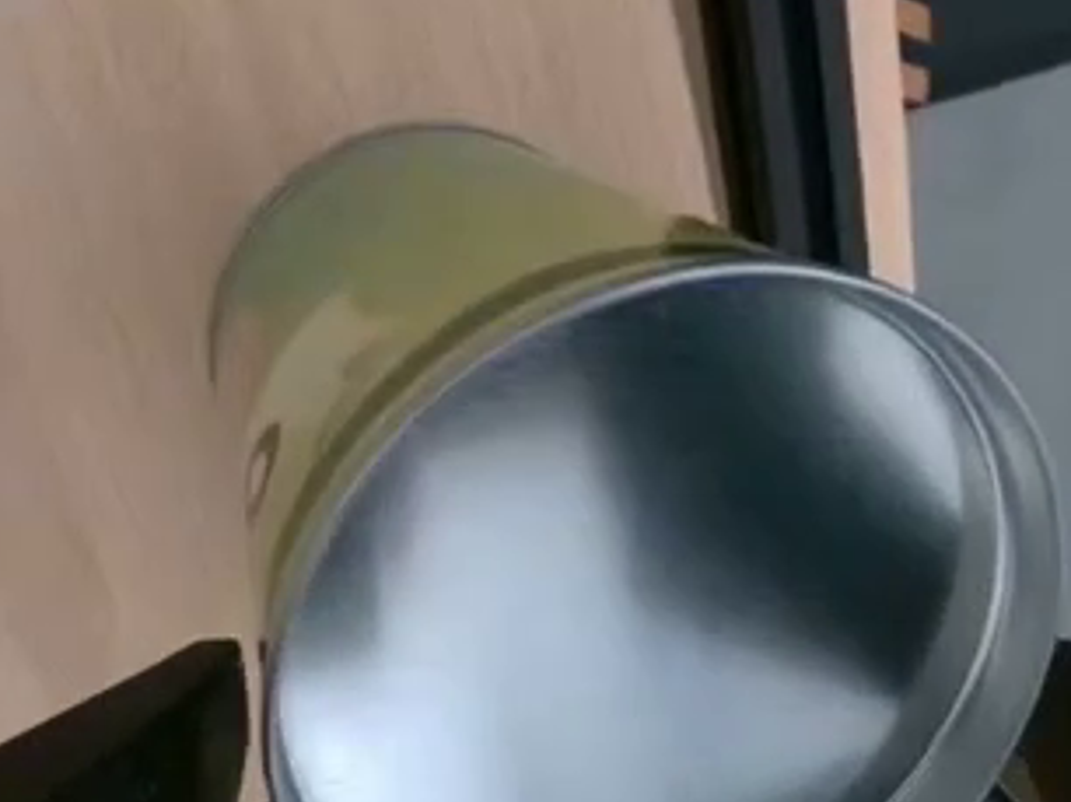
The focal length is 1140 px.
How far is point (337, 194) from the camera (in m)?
0.16
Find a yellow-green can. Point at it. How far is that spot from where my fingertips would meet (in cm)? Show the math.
Where the fingertips would meet: pixel (656, 679), depth ~ 10.9 cm
Yellow-green can: pixel (624, 604), depth ~ 12.8 cm
Forward = object depth - fingertip depth = 12.8 - 10.9 = 1.9 cm
Right of the fingertips ~ -0.2 cm
Down from the fingertips ~ -0.5 cm
Distance = sqrt(forward**2 + right**2 + down**2) = sqrt(1.9**2 + (-0.2)**2 + (-0.5)**2) = 2.0 cm
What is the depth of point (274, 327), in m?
0.14
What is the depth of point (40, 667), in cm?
19.1
